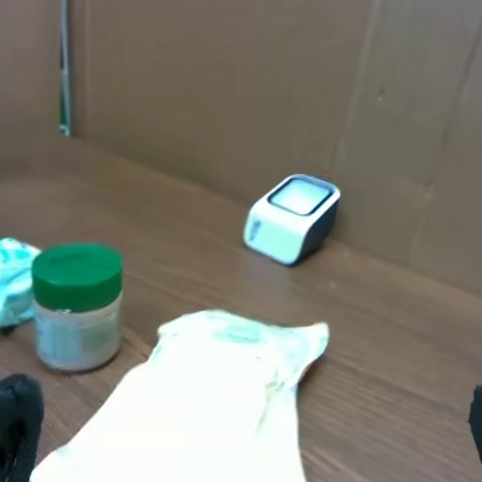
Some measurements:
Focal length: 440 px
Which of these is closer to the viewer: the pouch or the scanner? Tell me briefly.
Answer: The pouch.
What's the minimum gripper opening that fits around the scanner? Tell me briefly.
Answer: That'd be about 11.0 cm.
